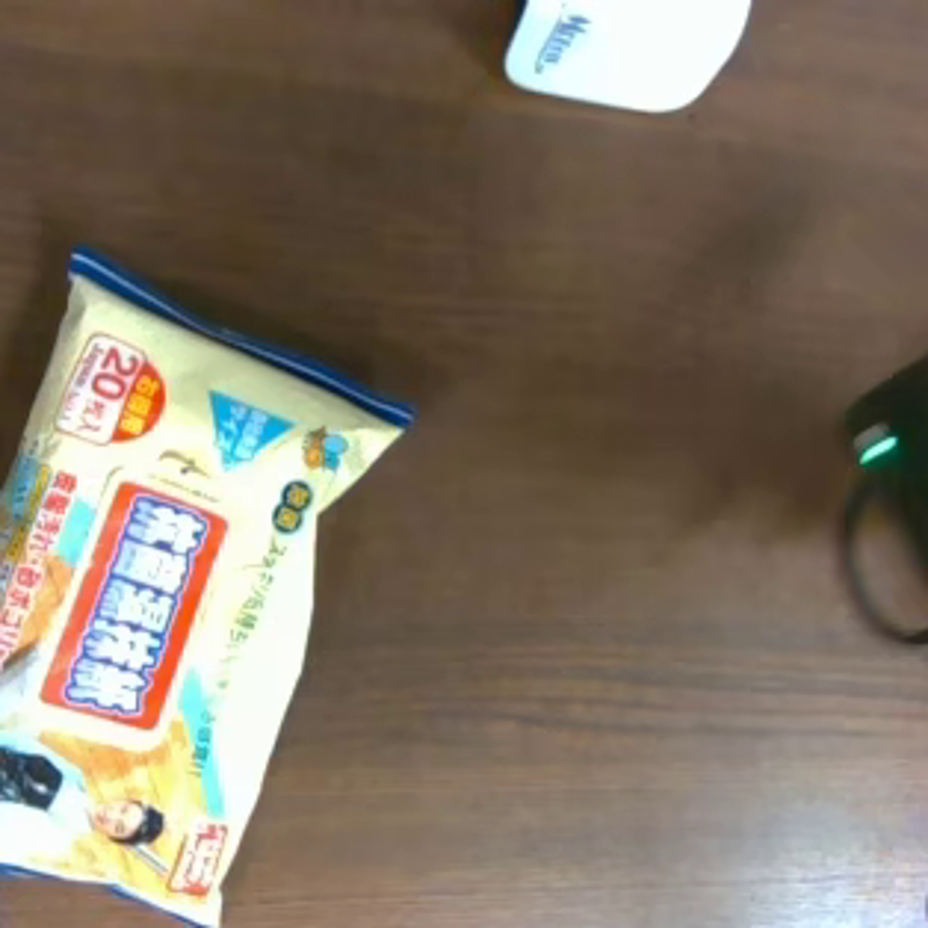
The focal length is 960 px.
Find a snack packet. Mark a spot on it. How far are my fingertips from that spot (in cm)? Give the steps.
Where the fingertips would meet: at (457, 874), depth ≈ 9.5 cm
Snack packet: at (107, 681), depth ≈ 34.6 cm
Ahead = object depth - fingertip depth = 34.6 - 9.5 = 25.1 cm
Right of the fingertips ≈ -12.9 cm
Down from the fingertips ≈ 1.9 cm
Straight-line distance = √(ahead² + right² + down²) = √(25.1² + (-12.9)² + 1.9²) = 28.3 cm
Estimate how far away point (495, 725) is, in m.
0.41
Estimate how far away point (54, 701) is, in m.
0.34
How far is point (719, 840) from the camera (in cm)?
43.7
